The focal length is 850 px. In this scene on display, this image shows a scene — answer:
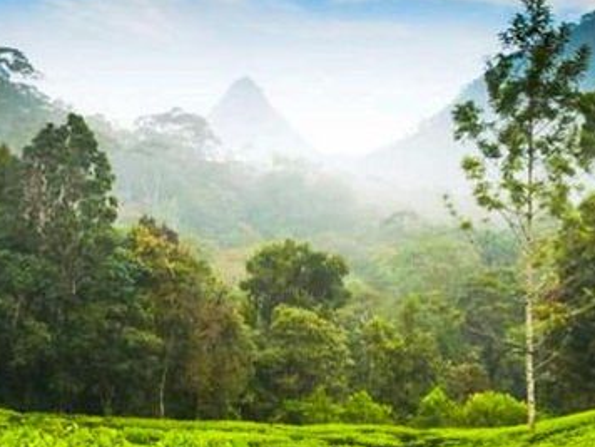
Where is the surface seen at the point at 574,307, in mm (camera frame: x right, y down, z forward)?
(10573, 3190, 33144)

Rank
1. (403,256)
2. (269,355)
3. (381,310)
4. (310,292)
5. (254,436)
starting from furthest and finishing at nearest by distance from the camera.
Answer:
(403,256)
(381,310)
(310,292)
(269,355)
(254,436)

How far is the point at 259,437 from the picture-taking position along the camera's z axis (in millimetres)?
18283

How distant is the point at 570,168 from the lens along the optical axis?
1959cm

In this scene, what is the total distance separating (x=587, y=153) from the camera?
2090 centimetres

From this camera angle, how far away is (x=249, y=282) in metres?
46.5

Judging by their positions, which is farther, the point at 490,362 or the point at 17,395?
the point at 490,362

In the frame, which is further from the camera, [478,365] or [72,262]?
[478,365]

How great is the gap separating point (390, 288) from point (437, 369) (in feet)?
102

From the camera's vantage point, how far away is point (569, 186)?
772 inches

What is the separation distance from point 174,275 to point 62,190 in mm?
5827

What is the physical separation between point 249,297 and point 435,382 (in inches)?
427

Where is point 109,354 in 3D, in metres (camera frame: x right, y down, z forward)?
(-7.22, 5.00, 32.73)

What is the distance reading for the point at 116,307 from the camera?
108 feet

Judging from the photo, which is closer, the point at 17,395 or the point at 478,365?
the point at 17,395

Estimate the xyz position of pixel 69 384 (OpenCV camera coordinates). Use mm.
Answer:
(-8621, 6053, 32180)

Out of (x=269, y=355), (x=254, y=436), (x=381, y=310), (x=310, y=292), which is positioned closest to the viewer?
(x=254, y=436)

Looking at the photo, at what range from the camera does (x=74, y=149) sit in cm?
3517

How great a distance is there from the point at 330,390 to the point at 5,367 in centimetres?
1408

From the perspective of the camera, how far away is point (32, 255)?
110 feet

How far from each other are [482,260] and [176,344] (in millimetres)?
40267

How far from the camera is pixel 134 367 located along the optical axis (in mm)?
32986

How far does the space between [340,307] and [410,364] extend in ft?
28.9
